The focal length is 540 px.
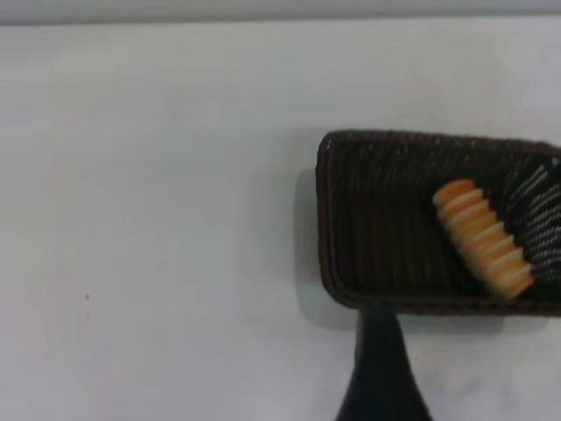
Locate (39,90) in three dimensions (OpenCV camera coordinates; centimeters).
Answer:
(-30.3, -15.5, 66.6)

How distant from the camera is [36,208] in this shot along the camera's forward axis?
60.4 centimetres

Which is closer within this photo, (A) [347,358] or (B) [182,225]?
(A) [347,358]

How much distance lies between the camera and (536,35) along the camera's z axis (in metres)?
0.826

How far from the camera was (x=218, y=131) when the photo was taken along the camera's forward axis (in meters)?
0.679

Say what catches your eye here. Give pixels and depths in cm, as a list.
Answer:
- bread (482, 238): 60.1 cm

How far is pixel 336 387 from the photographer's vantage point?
9.0cm

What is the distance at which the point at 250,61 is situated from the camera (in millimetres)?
731

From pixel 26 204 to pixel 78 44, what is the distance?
0.233 metres

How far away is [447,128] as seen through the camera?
2.400ft

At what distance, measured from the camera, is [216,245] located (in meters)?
0.617

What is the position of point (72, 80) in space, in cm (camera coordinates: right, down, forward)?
(-26.8, -17.2, 67.9)

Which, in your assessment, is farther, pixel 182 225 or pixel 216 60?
pixel 216 60

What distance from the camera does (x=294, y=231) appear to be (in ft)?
2.091

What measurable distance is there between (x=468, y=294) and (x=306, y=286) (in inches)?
7.34

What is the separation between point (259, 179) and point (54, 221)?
0.237m

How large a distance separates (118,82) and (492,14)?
56.8 cm
